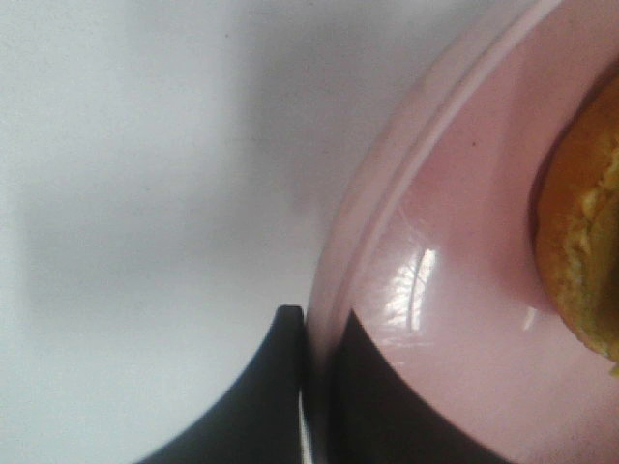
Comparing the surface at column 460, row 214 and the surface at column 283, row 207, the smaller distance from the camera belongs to the surface at column 460, row 214.
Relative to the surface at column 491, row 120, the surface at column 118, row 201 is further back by 0.023 m.
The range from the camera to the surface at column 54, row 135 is 0.128 m.
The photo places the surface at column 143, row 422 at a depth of 0.159 m.
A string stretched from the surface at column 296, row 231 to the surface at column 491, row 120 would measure 0.070 m.
